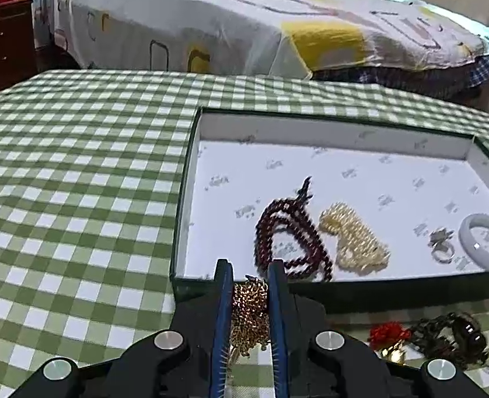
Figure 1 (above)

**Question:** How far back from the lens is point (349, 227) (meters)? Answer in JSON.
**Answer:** {"estimate_m": 0.257}

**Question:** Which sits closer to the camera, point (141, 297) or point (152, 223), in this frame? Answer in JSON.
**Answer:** {"estimate": "point (141, 297)"}

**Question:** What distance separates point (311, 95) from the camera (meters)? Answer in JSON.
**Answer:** {"estimate_m": 0.513}

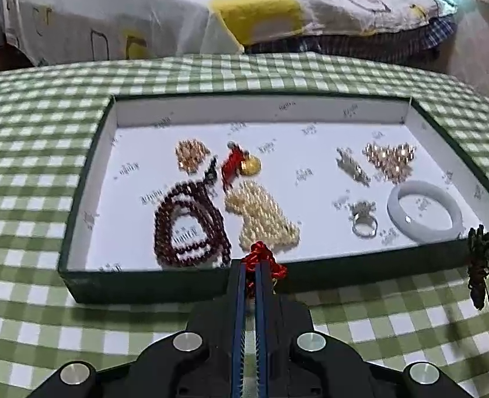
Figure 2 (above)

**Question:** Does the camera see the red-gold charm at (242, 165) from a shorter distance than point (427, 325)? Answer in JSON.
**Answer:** {"estimate": false}

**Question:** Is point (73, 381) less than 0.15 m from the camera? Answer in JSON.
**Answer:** {"estimate": true}

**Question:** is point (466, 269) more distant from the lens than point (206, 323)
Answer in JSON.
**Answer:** {"estimate": true}

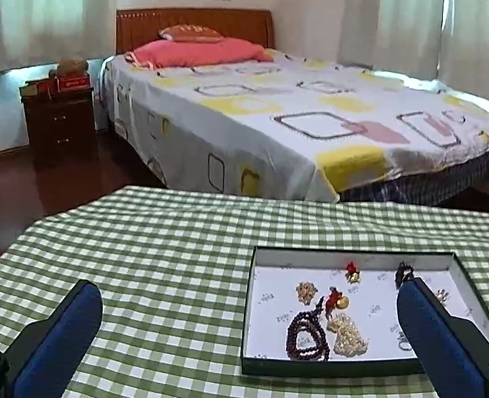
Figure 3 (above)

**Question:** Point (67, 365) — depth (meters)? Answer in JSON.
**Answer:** {"estimate_m": 0.085}

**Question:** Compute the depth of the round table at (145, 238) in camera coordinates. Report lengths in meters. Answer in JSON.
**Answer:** {"estimate_m": 0.596}

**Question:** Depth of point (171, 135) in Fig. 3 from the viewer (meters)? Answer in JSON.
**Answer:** {"estimate_m": 1.329}

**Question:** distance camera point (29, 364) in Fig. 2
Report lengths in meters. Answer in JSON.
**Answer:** {"estimate_m": 0.163}

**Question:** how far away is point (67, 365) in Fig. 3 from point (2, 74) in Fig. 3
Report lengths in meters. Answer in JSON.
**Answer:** {"estimate_m": 2.537}

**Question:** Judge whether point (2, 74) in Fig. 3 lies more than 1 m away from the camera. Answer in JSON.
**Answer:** {"estimate": true}

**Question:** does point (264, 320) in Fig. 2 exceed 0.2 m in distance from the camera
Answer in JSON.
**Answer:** {"estimate": false}

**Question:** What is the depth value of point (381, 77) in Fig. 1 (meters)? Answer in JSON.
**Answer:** {"estimate_m": 0.767}

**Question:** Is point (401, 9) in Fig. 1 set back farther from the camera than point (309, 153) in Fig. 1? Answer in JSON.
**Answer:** {"estimate": true}

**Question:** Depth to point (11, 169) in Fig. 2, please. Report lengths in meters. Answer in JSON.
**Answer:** {"estimate_m": 0.285}

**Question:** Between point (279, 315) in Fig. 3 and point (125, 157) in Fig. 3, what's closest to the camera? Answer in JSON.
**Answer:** {"estimate": "point (279, 315) in Fig. 3"}

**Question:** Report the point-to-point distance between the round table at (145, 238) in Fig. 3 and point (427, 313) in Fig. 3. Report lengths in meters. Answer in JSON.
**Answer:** {"estimate_m": 0.553}

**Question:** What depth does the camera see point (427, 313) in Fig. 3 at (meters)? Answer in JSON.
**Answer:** {"estimate_m": 0.091}

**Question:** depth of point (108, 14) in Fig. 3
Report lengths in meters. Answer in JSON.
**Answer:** {"estimate_m": 2.052}

